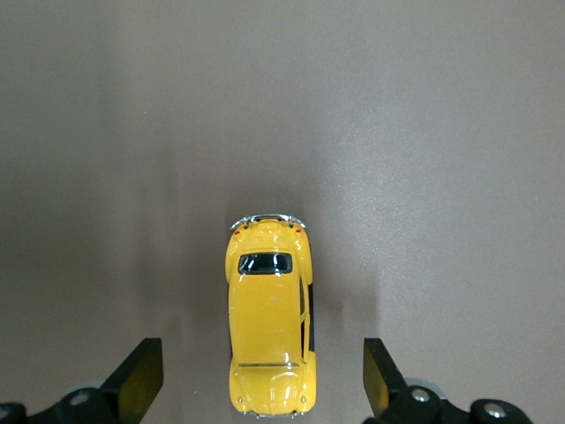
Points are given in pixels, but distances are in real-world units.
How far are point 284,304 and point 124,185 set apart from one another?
0.12m

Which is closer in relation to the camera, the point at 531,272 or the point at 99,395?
the point at 99,395

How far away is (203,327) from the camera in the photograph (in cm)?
20.0

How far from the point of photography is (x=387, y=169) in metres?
0.19

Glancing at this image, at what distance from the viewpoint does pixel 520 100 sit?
18.8cm

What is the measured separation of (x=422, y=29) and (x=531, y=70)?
0.06 meters

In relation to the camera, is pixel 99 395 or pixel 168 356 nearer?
pixel 99 395

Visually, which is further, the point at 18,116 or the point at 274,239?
the point at 18,116

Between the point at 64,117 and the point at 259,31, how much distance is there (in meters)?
0.12

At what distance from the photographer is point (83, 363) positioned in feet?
0.67

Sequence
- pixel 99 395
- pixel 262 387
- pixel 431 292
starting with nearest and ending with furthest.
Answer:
pixel 99 395
pixel 262 387
pixel 431 292

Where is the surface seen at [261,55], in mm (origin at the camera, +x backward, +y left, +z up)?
(-192, 13, 91)

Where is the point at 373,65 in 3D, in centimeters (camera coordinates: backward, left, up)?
(-19.0, -5.0, 8.4)

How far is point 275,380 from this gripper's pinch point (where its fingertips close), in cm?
2.2

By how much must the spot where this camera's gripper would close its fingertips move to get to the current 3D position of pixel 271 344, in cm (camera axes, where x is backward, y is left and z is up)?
(-0.2, -0.4, 0.0)

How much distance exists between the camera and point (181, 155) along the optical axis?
0.20 meters

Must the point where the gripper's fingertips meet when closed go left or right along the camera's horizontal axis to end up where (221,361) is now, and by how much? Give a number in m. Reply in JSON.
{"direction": "left", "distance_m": 0.027}

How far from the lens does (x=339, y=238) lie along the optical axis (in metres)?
0.20

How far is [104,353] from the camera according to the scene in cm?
20.3

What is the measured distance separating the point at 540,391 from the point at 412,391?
0.472 feet

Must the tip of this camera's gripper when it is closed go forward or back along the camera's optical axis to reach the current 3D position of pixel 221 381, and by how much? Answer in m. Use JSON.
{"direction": "forward", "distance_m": 0.037}

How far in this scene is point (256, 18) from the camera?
192 millimetres

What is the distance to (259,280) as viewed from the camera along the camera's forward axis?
0.547ft

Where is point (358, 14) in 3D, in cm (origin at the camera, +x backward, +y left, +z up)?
(-19.0, -4.1, 11.2)

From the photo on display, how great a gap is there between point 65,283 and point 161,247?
6.2 cm

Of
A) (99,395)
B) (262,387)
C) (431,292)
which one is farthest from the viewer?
(431,292)

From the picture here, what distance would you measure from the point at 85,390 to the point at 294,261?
0.10 meters
